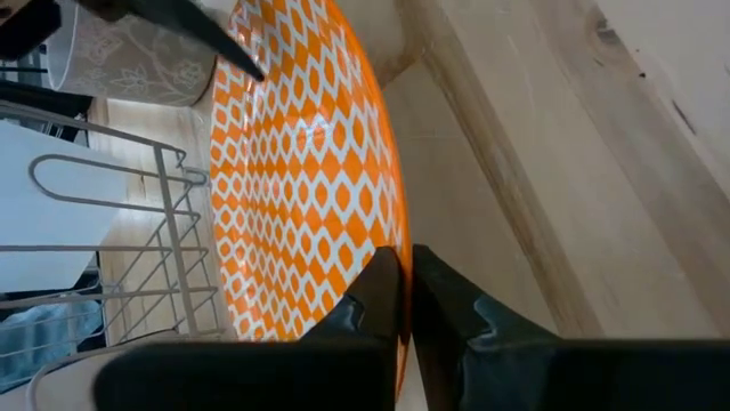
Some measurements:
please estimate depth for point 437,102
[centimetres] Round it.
approx. 16 cm

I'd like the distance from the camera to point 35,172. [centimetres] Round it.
approx. 24 cm

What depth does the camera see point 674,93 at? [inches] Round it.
approx. 4 in

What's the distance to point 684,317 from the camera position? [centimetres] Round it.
approx. 11 cm

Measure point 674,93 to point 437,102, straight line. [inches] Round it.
approx. 3 in

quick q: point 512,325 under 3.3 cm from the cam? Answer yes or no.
no

